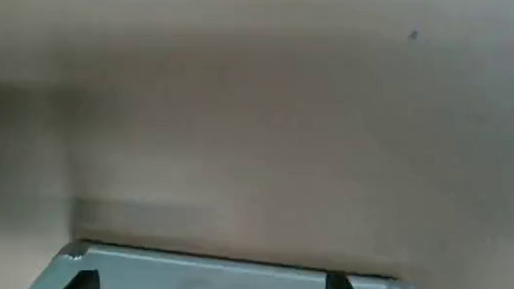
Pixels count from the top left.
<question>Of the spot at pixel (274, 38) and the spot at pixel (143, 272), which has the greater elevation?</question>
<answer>spot at pixel (143, 272)</answer>
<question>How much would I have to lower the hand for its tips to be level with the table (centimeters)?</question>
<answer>9.2</answer>
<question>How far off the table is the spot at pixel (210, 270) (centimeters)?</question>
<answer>1.9</answer>
